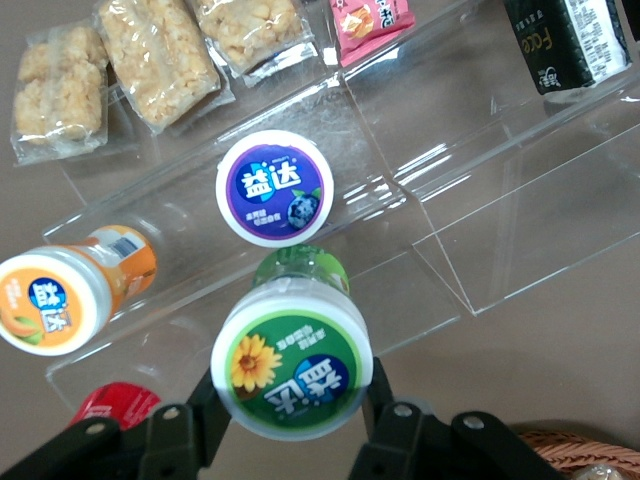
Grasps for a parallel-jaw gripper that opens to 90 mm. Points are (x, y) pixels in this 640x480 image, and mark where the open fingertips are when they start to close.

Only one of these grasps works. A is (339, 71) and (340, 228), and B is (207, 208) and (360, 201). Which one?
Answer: B

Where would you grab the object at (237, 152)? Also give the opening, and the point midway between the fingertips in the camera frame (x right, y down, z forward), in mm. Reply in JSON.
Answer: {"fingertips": [[236, 126], [324, 241]], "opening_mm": 77, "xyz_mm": [-23, -29, 206]}

